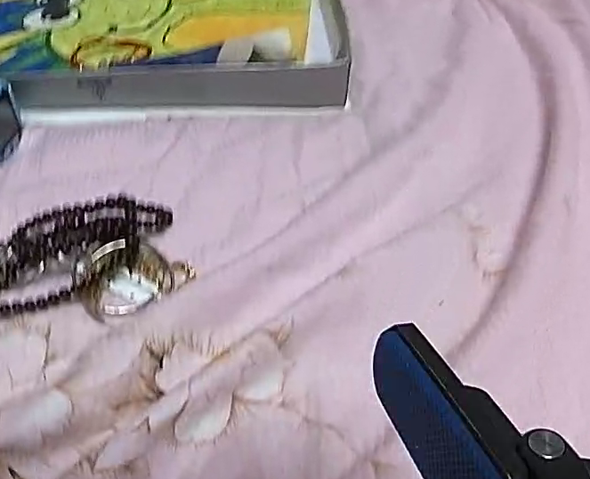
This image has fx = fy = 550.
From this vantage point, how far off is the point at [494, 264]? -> 0.253 meters
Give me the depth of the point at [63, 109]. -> 0.336 meters
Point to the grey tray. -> [182, 91]
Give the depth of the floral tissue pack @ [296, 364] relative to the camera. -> floral tissue pack not visible
